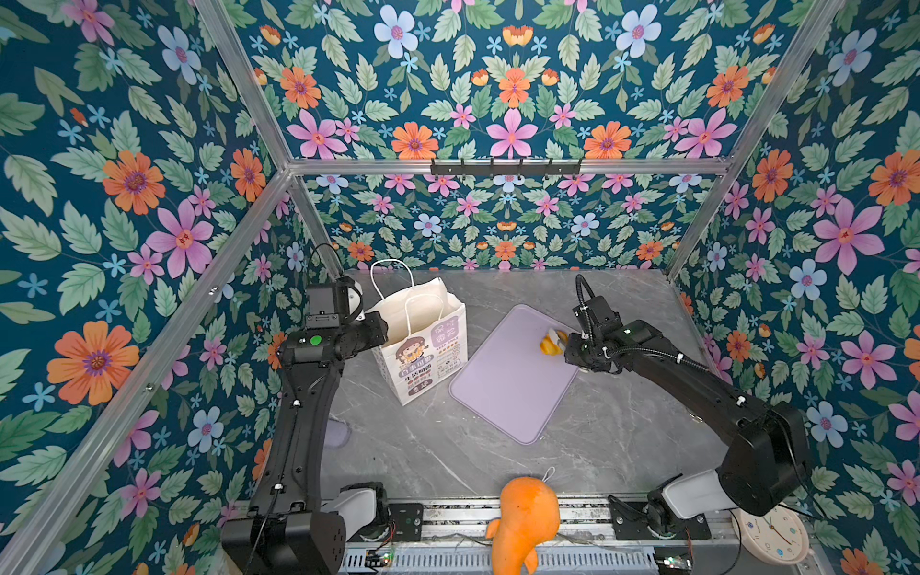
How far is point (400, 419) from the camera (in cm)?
91.3
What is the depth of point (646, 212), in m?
1.093
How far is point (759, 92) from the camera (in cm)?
82.1
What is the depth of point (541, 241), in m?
1.169
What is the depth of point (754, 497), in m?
0.440
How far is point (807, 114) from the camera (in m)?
0.743
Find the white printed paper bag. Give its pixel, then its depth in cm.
(427, 342), 81.3 cm
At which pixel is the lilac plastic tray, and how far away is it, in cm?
(519, 387), 95.0 cm
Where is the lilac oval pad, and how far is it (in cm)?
(338, 432), 85.9 cm
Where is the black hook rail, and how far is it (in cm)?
(463, 169), 93.6 cm
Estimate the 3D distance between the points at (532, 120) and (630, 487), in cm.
90.4
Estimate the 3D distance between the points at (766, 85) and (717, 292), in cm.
52.6
